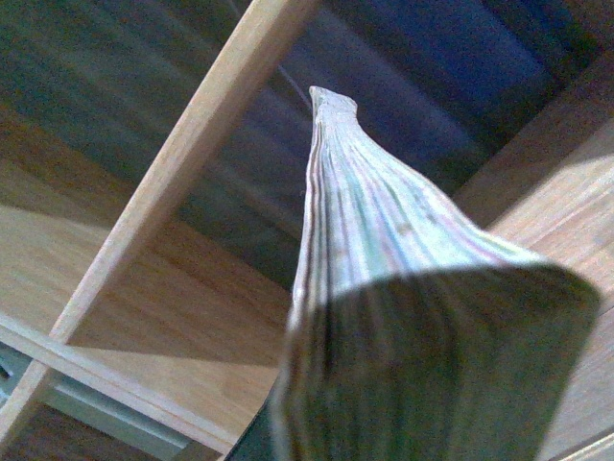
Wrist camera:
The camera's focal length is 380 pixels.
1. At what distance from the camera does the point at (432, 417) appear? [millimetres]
Maybe 63mm.
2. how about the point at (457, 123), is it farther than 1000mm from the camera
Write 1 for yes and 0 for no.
0
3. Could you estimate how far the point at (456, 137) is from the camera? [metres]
About 0.675m.
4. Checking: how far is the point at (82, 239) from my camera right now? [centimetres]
About 46.3cm from the camera.
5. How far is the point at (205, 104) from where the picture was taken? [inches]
Roughly 9.7in.
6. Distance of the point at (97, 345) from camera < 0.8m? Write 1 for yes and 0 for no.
1
